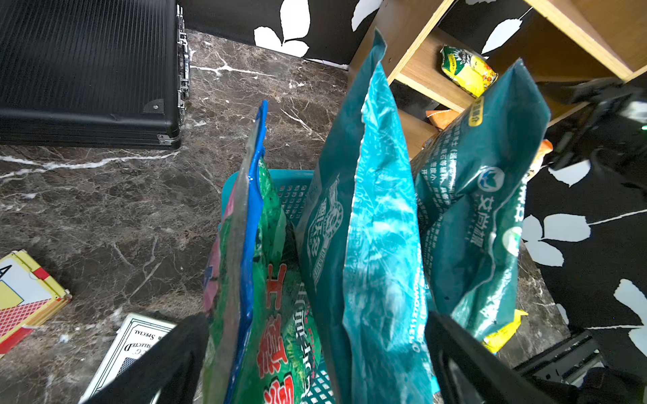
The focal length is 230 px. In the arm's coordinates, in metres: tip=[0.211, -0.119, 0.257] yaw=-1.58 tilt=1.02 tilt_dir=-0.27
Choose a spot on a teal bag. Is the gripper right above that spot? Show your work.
Teal bag: pixel (358, 236)
Going straight down, the gripper lands at: (275, 325)
Gap right in the picture ≈ 0.022 m
Gap up in the picture ≈ 0.037 m
Picture right, in the arm's axes = (cos(yaw), sin(yaw)) = (cos(-1.58), sin(-1.58)) = (-0.009, -1.000)
Picture up, in the arm's axes = (-sin(yaw), cos(yaw)) = (1.000, -0.009)
Move = gap right · picture right + gap up · picture up = 0.022 · (-0.009, -1.000) + 0.037 · (1.000, -0.009) = (0.037, -0.022) m
Target = tip + move = (0.211, -0.119) + (0.037, -0.022) = (0.248, -0.141) m
Distance to move = √(0.037² + (-0.022)²) = 0.043 m
Lined up (within 0.02 m)? 0.043 ≥ 0.02, so no
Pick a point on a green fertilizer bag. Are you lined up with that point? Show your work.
Green fertilizer bag: pixel (470, 170)
Going straight down, the gripper lands at: (275, 325)
Gap right in the picture ≈ 0.129 m
Gap up in the picture ≈ 0.101 m
Picture right, in the arm's axes = (cos(yaw), sin(yaw)) = (cos(-1.58), sin(-1.58)) = (-0.009, -1.000)
Picture up, in the arm's axes = (-sin(yaw), cos(yaw)) = (1.000, -0.009)
Move = gap right · picture right + gap up · picture up = 0.129 · (-0.009, -1.000) + 0.101 · (1.000, -0.009) = (0.100, -0.130) m
Target = tip + move = (0.211, -0.119) + (0.100, -0.130) = (0.311, -0.249) m
Distance to move = √(0.100² + (-0.130)²) = 0.164 m
Lined up (within 0.02 m)? 0.164 ≥ 0.02, so no
